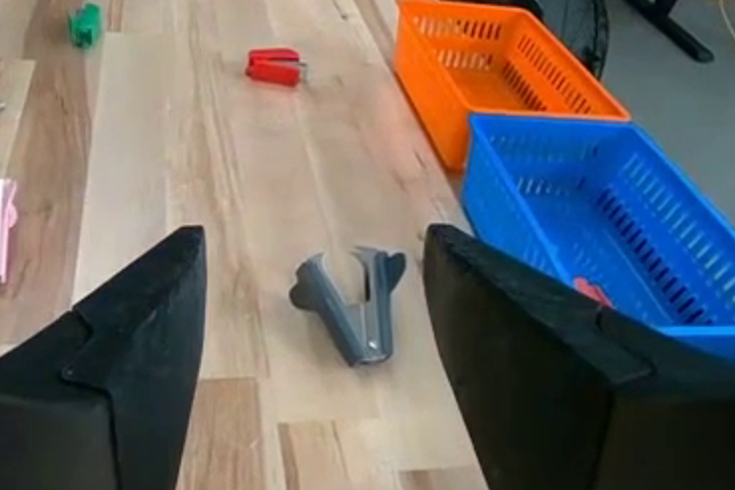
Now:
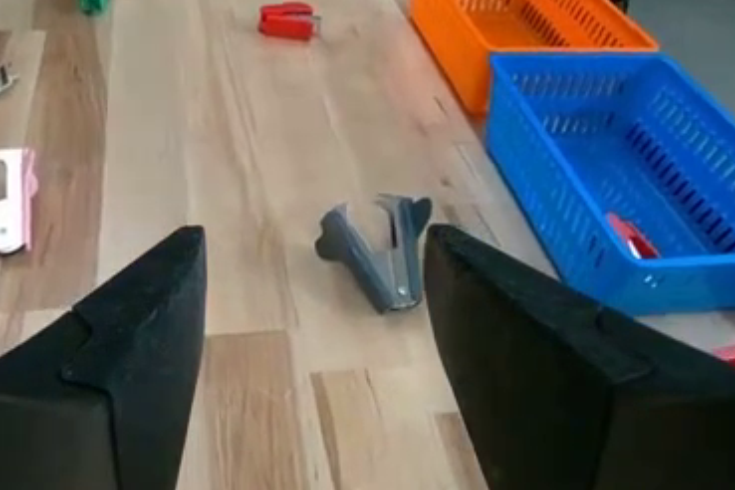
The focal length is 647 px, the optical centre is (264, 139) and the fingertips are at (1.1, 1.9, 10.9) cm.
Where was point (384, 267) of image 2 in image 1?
[356, 320]
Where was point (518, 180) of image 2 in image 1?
[492, 238]
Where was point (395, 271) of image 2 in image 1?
[367, 325]
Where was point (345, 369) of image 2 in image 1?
[313, 420]
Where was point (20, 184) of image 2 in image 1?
[0, 214]
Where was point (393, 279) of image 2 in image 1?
[364, 333]
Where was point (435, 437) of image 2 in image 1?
out of view
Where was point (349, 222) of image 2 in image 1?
[324, 272]
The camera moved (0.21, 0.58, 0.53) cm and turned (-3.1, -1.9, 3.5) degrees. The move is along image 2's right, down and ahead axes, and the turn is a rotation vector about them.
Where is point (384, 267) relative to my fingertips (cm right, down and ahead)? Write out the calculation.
Match in image 1: (356, 320)
Lens distortion: small
Corrected for the turn = (356, 320) rotated by (3.1, 1.9, -3.5) degrees = (386, 277)
Disparity in y = 277 - 267 = 10 px
Pixels from centre = 277 - 139 = 138 px
Depth = (focal length * move down - pixels from centre * move ahead) / disparity = (647 * 0.58 - 138 * 0.53) / 10 = (375.26 - 73.14) / 10 = 302.12 / 10 = 30.2 cm
Right of the camera = (x - centre x) * depth / focal length = (384 - 264) * 30.2 / 647 = 5.6 cm
Down from the camera = (y - centre y) * depth / focal length = (267 - 139) * 30.2 / 647 = 6.0 cm
Offset = (right, down, depth) - fingertips = (5.6, 6.0, 30.2) - (1.1, 1.9, 10.9) = (4.5, 4.1, 19.3) cm
Would closing now pinch that exact spot? no
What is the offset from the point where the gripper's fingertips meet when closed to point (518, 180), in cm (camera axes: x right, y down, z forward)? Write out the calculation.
Match in image 1: (492, 238)
Lens distortion: small
Corrected for the turn = (492, 238) rotated by (3.1, 1.9, -3.5) degrees = (520, 189)
Disparity in y = 189 - 180 = 9 px, too small to triangulate
Estimated depth ~ 34.6 cm
Right of the camera = (x - centre x) * depth / focal length = (518 - 264) * 34.6 / 647 = 13.6 cm
Down from the camera = (y - centre y) * depth / focal length = (180 - 139) * 34.6 / 647 = 2.2 cm
Offset = (right, down, depth) - fingertips = (13.6, 2.2, 34.6) - (1.1, 1.9, 10.9) = (12.5, 0.3, 23.7) cm
Would closing now pinch that exact spot? no
